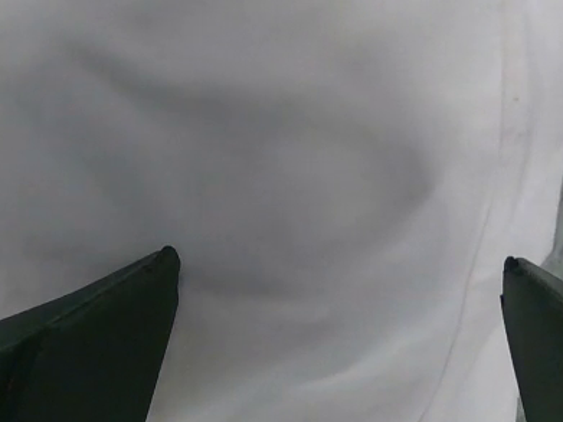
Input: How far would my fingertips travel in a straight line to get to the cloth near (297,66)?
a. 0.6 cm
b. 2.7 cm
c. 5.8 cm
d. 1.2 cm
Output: c. 5.8 cm
